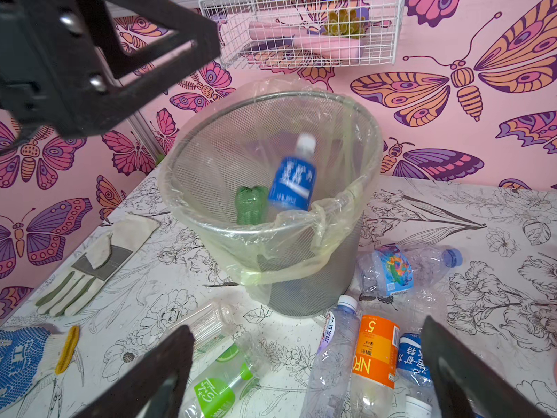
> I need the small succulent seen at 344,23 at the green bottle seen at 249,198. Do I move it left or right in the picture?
Left
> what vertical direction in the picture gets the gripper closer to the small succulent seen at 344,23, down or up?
Up
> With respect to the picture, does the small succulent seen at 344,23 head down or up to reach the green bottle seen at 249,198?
Down
